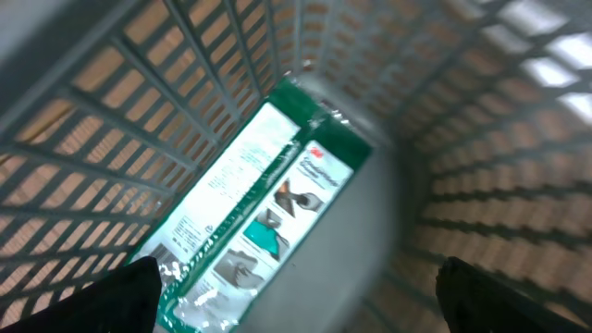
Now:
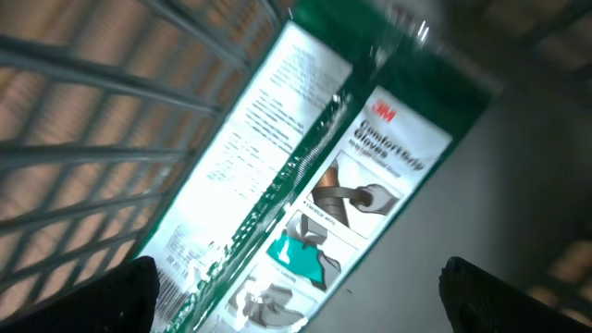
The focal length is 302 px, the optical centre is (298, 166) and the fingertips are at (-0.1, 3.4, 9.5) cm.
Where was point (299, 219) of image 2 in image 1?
[265, 211]
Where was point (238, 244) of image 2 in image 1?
[225, 228]
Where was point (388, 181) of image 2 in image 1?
[318, 192]
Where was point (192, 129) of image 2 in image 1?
[205, 151]
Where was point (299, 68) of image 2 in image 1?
[270, 126]
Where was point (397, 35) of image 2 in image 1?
[324, 114]
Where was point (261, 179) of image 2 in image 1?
[243, 187]
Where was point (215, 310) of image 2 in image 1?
[204, 275]
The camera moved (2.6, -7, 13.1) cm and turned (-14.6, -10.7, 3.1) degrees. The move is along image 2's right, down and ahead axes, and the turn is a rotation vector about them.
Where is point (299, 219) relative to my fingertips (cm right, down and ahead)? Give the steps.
In image 1: (265, 211)
Lens distortion: small
Corrected for the turn = (265, 211) rotated by (14.6, 10.7, -3.1) degrees = (322, 134)
Parallax in y = 134 - 219 = -85 px
Pixels from centre = 134 - 166 = -32 px
Depth = (focal length · move down - pixels from centre · move ahead) / parallax = (302 · (-7) - (-32) · 13.1) / (-85) = (-2114 - (-419.2)) / (-85) = -1694.8 / (-85) = 19.9 cm
Right of the camera = (x - centre x) · depth / focal length = (299 - 298) · 19.9 / 302 = 0.1 cm
Down from the camera = (y - centre y) · depth / focal length = (219 - 166) · 19.9 / 302 = 3.5 cm
Offset = (right, down, depth) - fingertips = (0.1, 3.5, 19.9) - (-0.1, 3.4, 9.5) = (0.2, 0.1, 10.4) cm
Between the fingers? no
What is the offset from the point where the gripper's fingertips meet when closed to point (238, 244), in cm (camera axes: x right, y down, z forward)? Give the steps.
In image 1: (225, 228)
Lens distortion: small
Corrected for the turn = (225, 228) rotated by (14.6, 10.7, -3.1) degrees = (285, 152)
Parallax in y = 152 - 244 = -92 px
Pixels from centre = 152 - 166 = -14 px
Depth = (focal length · move down - pixels from centre · move ahead) / parallax = (302 · (-7) - (-14) · 13.1) / (-92) = (-2114 - (-183.4)) / (-92) = -1930.6 / (-92) = 21.0 cm
Right of the camera = (x - centre x) · depth / focal length = (238 - 298) · 21.0 / 302 = -4.2 cm
Down from the camera = (y - centre y) · depth / focal length = (244 - 166) · 21.0 / 302 = 5.4 cm
Offset = (right, down, depth) - fingertips = (-4.2, 5.4, 21.0) - (-0.1, 3.4, 9.5) = (-4.1, 2.0, 11.5) cm
Between the fingers? no
